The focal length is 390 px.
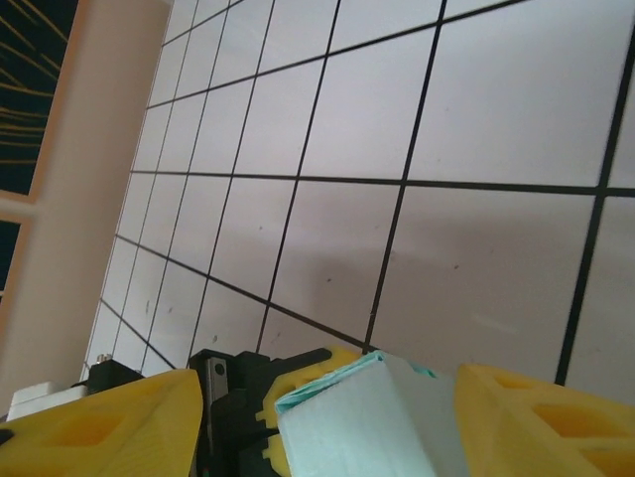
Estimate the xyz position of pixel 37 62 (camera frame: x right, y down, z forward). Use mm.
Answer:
(-408, -263, 565)

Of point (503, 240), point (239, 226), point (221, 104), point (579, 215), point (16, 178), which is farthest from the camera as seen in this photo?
point (16, 178)

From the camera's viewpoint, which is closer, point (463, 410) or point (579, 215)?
point (463, 410)

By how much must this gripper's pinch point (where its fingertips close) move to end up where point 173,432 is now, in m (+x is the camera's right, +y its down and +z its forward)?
(-0.031, 0.004, -0.015)

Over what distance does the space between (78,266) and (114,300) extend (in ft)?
0.429

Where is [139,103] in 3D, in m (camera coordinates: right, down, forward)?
(-0.297, -0.232, 0.650)

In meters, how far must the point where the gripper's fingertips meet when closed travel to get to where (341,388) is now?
0.023

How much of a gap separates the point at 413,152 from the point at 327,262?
9.1 cm

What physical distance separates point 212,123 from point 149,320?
23.8cm

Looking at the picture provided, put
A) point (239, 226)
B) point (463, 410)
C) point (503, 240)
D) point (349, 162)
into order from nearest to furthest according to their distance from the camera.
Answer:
point (463, 410)
point (503, 240)
point (349, 162)
point (239, 226)

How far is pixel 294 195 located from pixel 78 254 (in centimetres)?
48.7

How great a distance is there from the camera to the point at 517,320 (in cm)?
17.6

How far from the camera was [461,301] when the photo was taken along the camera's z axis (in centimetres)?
19.6

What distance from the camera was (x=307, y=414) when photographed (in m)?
0.116

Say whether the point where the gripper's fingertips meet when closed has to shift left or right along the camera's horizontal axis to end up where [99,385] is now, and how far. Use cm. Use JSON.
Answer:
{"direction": "left", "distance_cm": 7.3}

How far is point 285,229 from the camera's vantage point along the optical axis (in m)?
0.307

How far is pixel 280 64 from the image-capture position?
355 mm

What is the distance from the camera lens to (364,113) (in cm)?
26.8

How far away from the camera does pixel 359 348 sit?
0.236m

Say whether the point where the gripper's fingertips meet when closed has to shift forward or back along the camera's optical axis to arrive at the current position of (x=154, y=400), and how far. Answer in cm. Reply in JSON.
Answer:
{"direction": "back", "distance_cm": 1.9}

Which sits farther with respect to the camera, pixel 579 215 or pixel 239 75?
pixel 239 75

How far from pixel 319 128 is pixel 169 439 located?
0.257m

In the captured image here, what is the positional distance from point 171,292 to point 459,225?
33.1 cm

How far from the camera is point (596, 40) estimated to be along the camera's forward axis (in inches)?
6.82

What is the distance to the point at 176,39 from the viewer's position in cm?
56.5

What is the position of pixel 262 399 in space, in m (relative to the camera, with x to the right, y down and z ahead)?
(-0.023, 0.066, 0.163)

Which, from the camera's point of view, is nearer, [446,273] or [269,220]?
[446,273]
